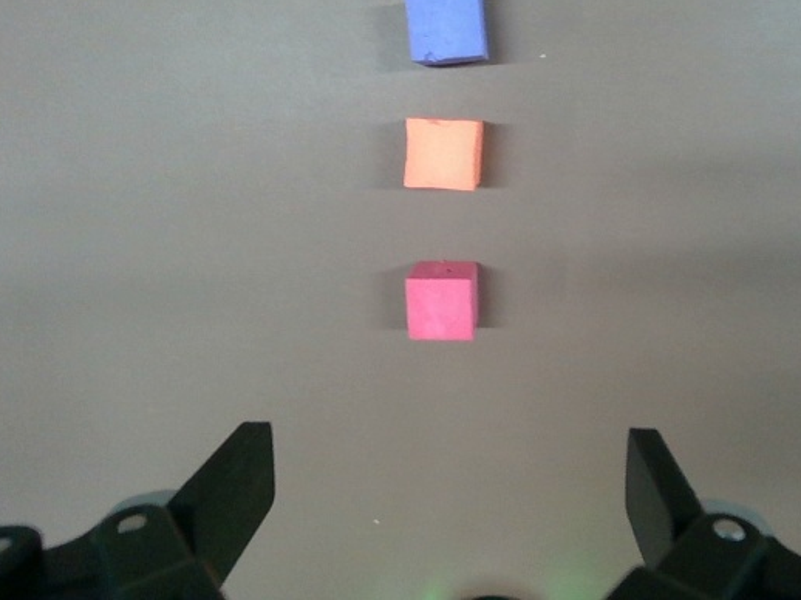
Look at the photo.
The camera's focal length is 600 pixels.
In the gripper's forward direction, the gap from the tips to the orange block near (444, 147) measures 368 millimetres.
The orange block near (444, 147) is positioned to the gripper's left.
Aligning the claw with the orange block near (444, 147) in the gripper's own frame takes 29 millimetres to the left and 107 millimetres up.
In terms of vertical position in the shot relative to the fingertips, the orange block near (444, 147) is further up.
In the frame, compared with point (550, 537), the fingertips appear higher.
